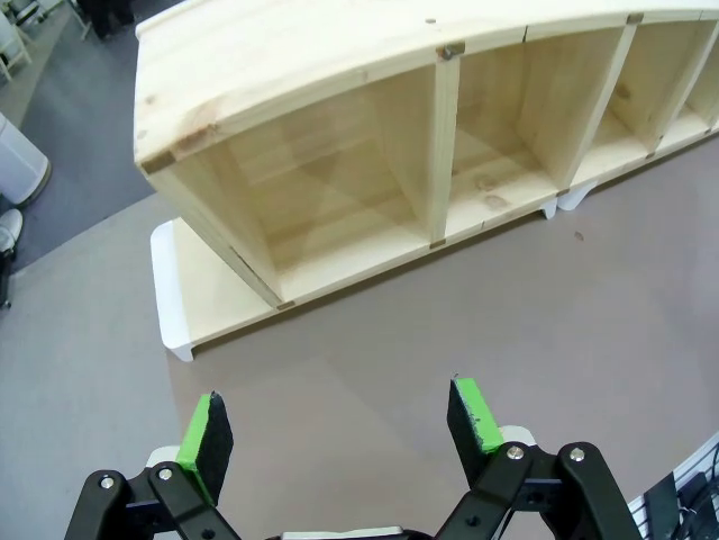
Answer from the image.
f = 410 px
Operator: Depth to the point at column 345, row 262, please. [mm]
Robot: approximately 492mm
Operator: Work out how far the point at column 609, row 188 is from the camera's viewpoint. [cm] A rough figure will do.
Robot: approximately 53cm
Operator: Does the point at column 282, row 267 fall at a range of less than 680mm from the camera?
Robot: yes
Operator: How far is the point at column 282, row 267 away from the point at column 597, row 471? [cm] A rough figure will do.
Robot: approximately 45cm
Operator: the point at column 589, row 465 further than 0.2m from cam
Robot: no
